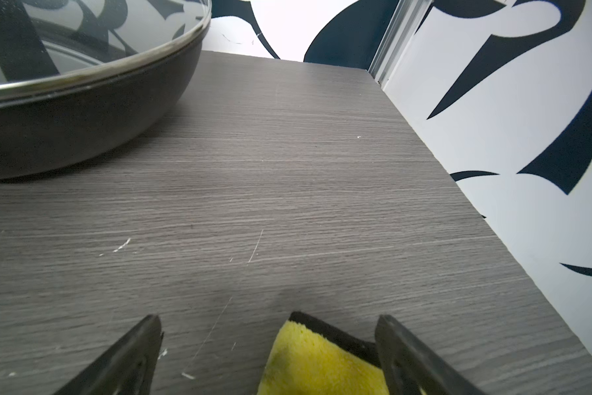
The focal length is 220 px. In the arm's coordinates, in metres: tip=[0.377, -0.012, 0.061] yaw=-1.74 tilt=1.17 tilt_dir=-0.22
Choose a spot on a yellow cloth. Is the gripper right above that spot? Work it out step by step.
Yellow cloth: pixel (310, 366)
Where the gripper would land: (277, 340)
Gap right in the picture ≈ 0.016 m
Gap up in the picture ≈ -0.010 m
Picture right, in the arm's axes = (cos(yaw), sin(yaw)) = (cos(-1.74), sin(-1.74)) = (-0.168, -0.986)
Picture up, in the arm's axes = (-sin(yaw), cos(yaw)) = (0.986, -0.168)
Move = gap right × picture right + gap up × picture up = 0.016 × (-0.168, -0.986) + (-0.010) × (0.986, -0.168) = (-0.013, -0.014) m
New position = tip + move = (0.377, -0.012) + (-0.013, -0.014) = (0.364, -0.026) m
Distance to move = √((-0.013)² + (-0.014)²) = 0.019 m
Lined up (within 0.02 m)? 0.019 < 0.02, so yes
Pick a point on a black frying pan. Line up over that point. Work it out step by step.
Black frying pan: pixel (49, 116)
Where the gripper would land: (277, 340)
Gap right in the picture ≈ -0.120 m
Gap up in the picture ≈ 0.075 m
Picture right, in the arm's axes = (cos(yaw), sin(yaw)) = (cos(-1.74), sin(-1.74)) = (-0.168, -0.986)
Picture up, in the arm's axes = (-sin(yaw), cos(yaw)) = (0.986, -0.168)
Move = gap right × picture right + gap up × picture up = -0.120 × (-0.168, -0.986) + 0.075 × (0.986, -0.168) = (0.094, 0.106) m
New position = tip + move = (0.377, -0.012) + (0.094, 0.106) = (0.471, 0.094) m
Distance to move = √(0.094² + 0.106²) = 0.142 m
Lined up before moving (within 0.02 m)? 0.142 ≥ 0.02, so no
